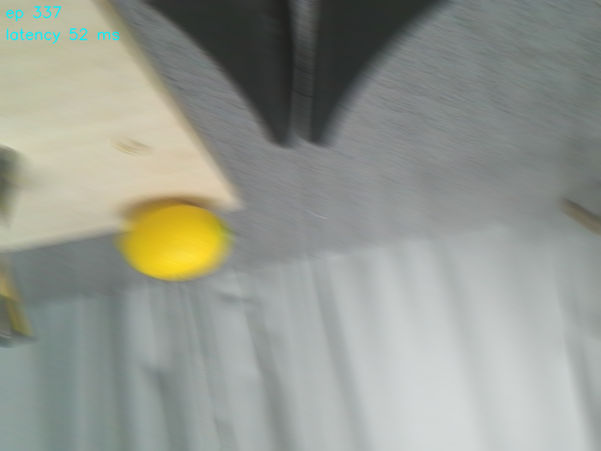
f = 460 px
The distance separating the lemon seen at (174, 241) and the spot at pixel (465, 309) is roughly 19.7 in.
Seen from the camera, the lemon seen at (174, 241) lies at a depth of 14.7 in.
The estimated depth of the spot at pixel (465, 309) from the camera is 28.0 in.
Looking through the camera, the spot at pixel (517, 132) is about 16.7 in away.
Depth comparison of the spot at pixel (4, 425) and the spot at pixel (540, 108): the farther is the spot at pixel (4, 425).
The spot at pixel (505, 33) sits 11.2 in from the camera.
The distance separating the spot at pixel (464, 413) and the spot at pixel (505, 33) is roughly 22.2 in.
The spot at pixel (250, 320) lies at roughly 29.3 in from the camera.
